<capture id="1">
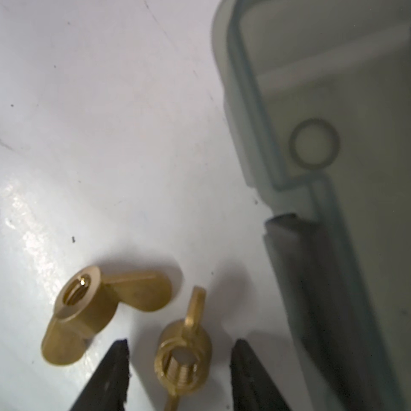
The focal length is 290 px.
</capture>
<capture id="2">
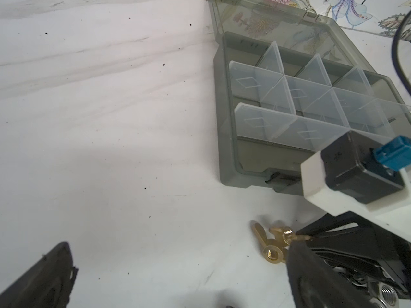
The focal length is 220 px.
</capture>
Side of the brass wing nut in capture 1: left.
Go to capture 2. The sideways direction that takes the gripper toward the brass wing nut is right.
